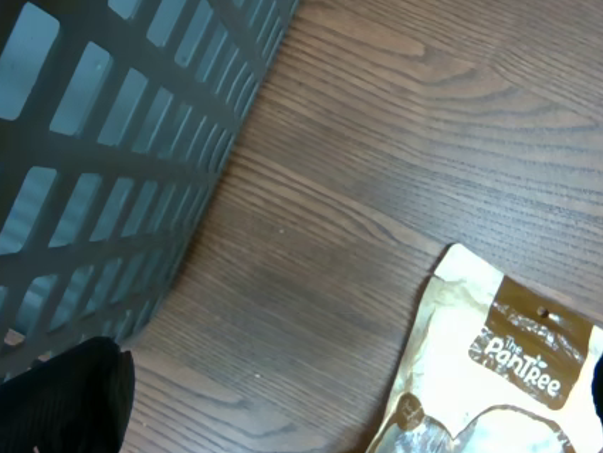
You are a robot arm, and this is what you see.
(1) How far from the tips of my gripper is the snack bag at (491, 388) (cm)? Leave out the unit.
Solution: 24.4
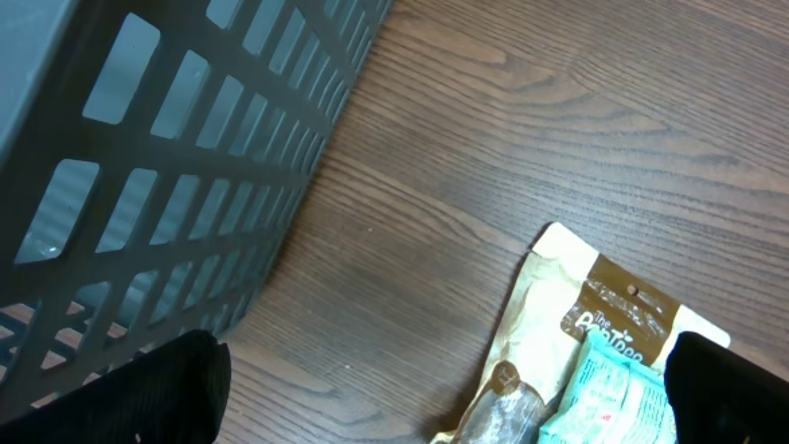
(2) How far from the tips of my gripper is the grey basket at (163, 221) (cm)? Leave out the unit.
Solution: 11.9
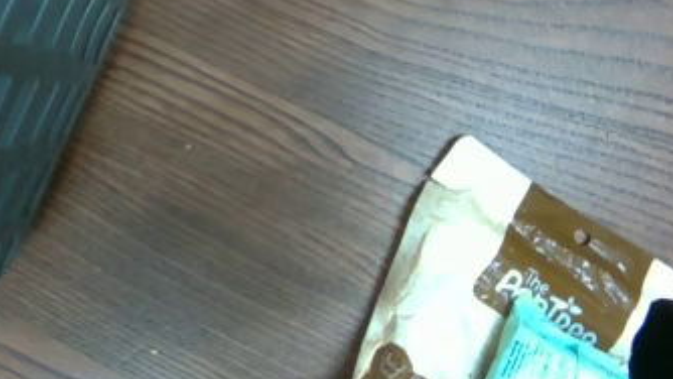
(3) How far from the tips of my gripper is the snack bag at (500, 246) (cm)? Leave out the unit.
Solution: 24.2
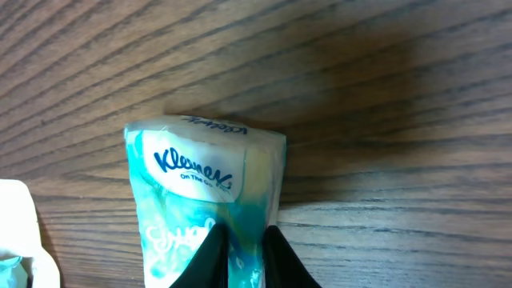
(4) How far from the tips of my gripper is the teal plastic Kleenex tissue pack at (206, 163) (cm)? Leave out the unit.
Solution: 3.5
